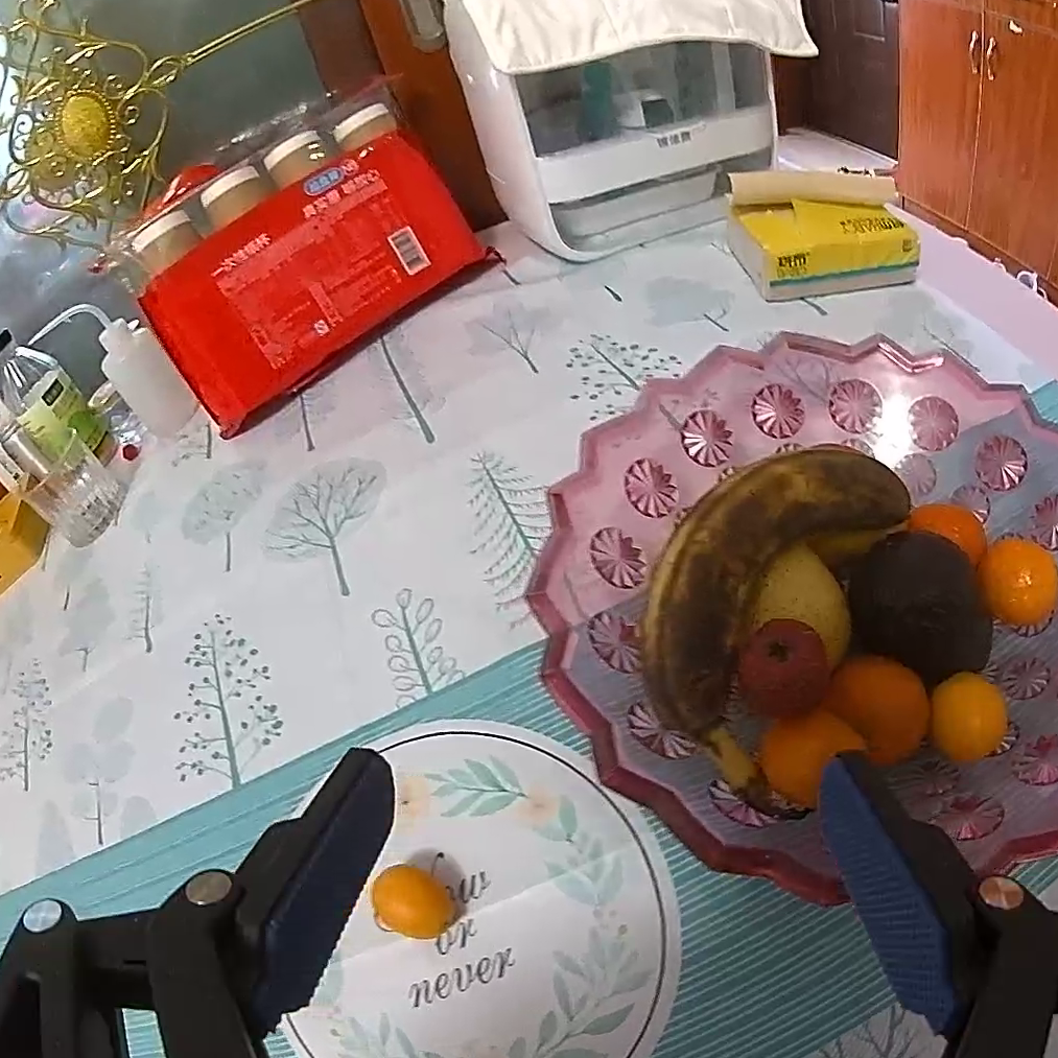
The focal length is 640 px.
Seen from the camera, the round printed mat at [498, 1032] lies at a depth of 22.0 cm.
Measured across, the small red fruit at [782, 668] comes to 3.2 cm.
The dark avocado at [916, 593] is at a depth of 22.2 cm.
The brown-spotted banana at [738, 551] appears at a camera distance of 20.7 cm.
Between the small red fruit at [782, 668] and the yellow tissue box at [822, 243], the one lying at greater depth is the yellow tissue box.
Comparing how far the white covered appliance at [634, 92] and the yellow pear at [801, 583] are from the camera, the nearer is the yellow pear.
